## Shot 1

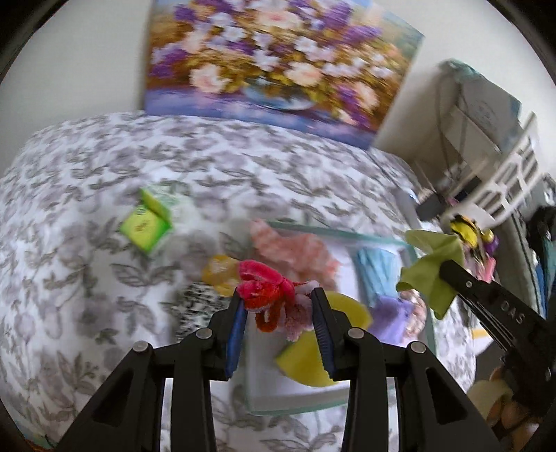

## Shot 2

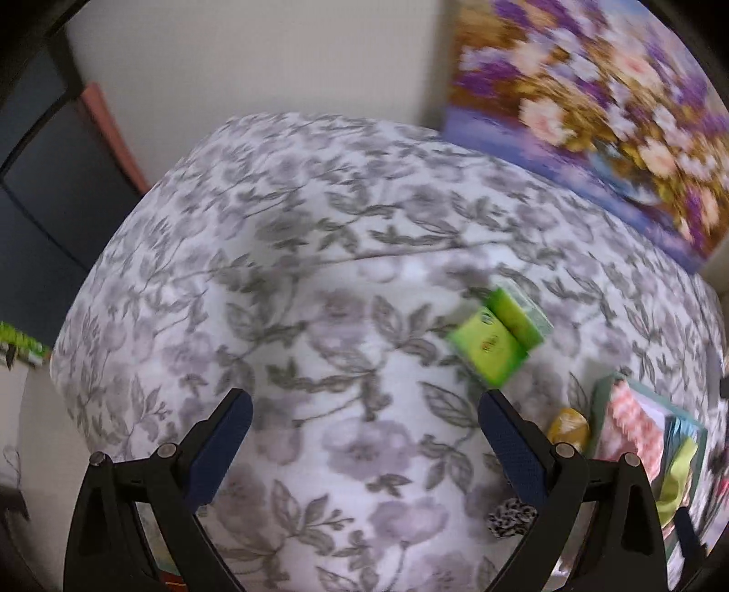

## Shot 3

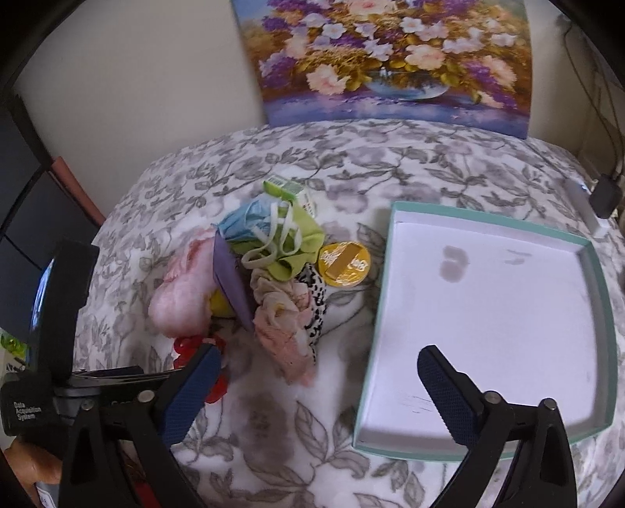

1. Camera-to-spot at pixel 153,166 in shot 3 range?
0.600 m.
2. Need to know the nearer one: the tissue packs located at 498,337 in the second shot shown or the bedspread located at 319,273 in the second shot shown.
The tissue packs.
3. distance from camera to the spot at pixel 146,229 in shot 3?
0.389 m.
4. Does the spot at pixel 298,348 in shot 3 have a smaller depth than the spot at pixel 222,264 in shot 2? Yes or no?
Yes.
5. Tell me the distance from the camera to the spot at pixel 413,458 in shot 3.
0.121 m.
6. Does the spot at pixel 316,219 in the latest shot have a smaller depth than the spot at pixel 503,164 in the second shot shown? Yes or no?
Yes.
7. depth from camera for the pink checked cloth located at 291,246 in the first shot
0.261 m.
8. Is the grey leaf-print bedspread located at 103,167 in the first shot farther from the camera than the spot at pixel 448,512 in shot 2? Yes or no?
Yes.
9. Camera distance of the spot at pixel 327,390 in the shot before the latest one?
0.239 m.
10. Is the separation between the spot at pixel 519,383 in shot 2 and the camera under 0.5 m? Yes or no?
Yes.
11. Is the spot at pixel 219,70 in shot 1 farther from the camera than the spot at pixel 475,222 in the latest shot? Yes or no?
Yes.
